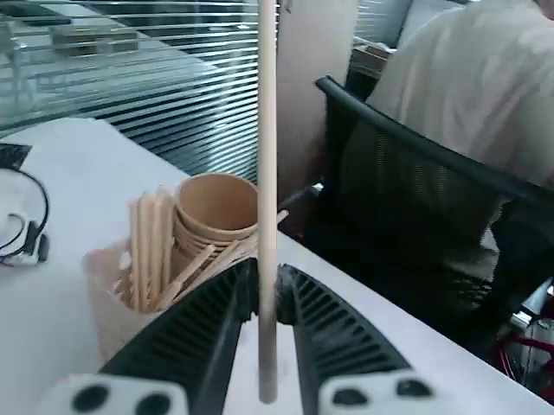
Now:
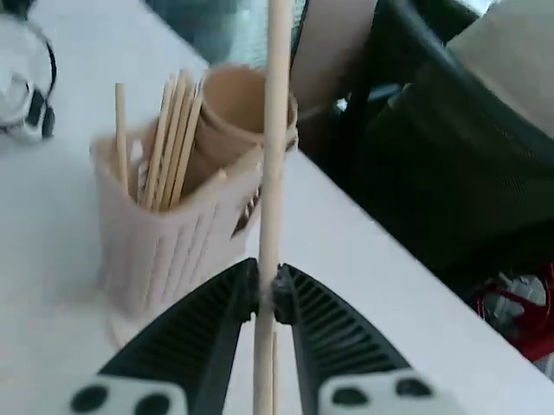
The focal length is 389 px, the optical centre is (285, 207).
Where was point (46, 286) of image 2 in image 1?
out of view
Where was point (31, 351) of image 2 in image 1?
out of view
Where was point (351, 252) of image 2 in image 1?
hidden
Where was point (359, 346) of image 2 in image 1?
on the gripper
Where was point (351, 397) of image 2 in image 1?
on the gripper
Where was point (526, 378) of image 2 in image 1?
out of view
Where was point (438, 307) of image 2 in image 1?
[446, 380]
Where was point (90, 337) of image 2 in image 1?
out of view
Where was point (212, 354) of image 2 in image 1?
on the gripper
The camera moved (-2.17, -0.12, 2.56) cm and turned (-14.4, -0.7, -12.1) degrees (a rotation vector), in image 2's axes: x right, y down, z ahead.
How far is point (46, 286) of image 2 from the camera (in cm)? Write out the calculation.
In image 1: out of view, so can't triangulate
Estimated depth ≈ 32.1 cm
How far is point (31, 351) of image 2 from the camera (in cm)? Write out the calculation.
In image 1: out of view, so can't triangulate
Estimated depth ≈ 29.5 cm
